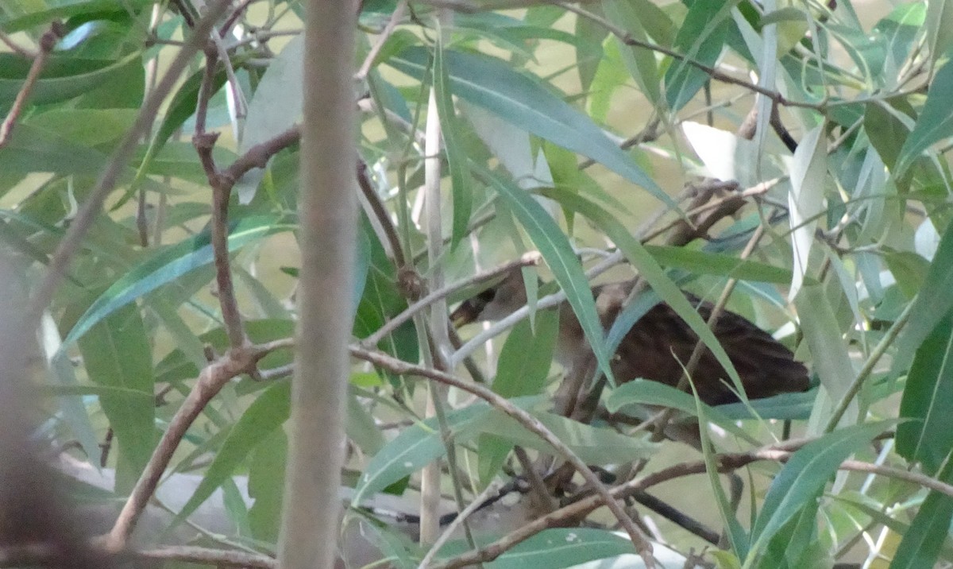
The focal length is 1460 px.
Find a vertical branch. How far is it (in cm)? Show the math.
Pixel: (435, 307)
Edge pixels: (432, 540), (443, 10)
Span in the image = sqrt((443 - 432)^2 + (540 - 10)^2) = 530 px
Actual span ≈ 24.1 cm
Depth = focal length * actual span / span in the image = 1460 * 24.1 / 530 = 66.4 cm
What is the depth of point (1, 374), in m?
0.378
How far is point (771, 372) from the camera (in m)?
0.810
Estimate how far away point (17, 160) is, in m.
0.616
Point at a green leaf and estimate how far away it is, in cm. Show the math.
Pixel: (528, 110)
Edge pixels: (414, 47), (673, 204)
Span in the image = sqrt((673 - 414)^2 + (204 - 47)^2) = 303 px
Actual span ≈ 12.5 cm
Depth = focal length * actual span / span in the image = 1460 * 12.5 / 303 = 60.2 cm
